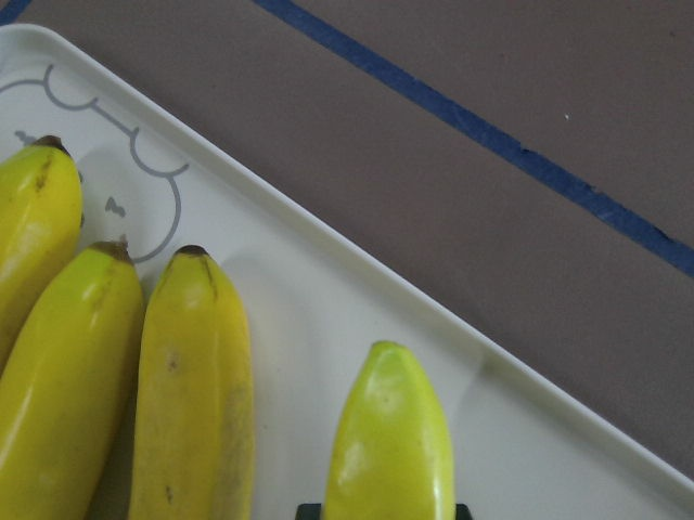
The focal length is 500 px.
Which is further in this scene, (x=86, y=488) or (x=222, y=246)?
(x=222, y=246)

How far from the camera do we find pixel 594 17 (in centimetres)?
21.5

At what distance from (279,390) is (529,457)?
9.5 cm

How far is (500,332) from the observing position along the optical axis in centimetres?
19.2

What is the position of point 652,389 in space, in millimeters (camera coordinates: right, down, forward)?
(111, 46, 184)

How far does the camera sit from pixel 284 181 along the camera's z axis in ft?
0.694

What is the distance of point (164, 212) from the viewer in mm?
212

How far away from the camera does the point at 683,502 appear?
17.1 cm

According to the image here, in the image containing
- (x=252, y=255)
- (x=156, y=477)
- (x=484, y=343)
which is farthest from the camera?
(x=252, y=255)

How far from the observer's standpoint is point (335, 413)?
191 mm

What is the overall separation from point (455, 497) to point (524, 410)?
4.0 cm

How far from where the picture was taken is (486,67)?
21.4 centimetres

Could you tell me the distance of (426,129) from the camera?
0.211 meters

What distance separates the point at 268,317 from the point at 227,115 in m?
0.091

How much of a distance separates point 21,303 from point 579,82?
23.5cm

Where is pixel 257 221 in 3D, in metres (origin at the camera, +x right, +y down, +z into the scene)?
(-0.037, -0.017, 0.208)

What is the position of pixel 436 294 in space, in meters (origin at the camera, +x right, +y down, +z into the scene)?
(0.035, 0.012, 0.197)

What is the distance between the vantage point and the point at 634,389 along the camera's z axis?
0.184 m

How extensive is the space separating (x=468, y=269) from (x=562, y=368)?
5.0cm

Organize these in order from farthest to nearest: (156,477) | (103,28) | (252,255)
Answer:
(103,28) > (252,255) > (156,477)
